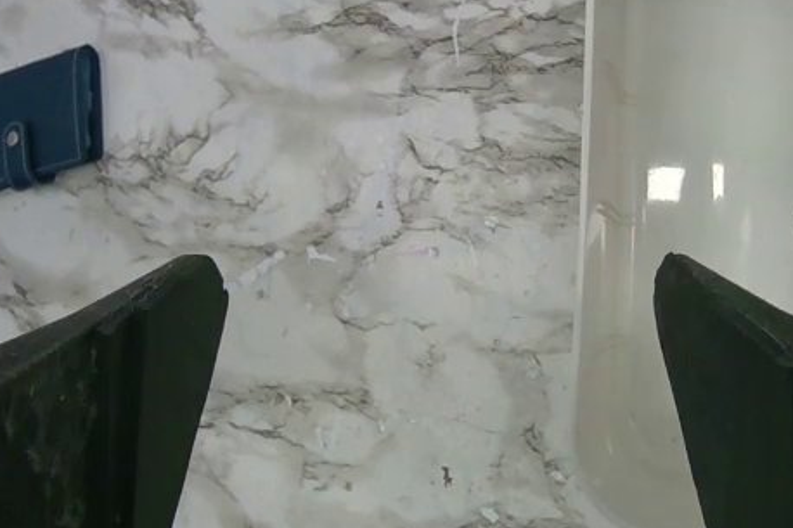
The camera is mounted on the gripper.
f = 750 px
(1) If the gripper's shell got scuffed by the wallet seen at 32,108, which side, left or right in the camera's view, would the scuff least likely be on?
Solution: Right
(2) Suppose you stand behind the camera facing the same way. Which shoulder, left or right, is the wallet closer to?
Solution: Left
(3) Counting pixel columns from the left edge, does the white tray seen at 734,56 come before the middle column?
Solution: No
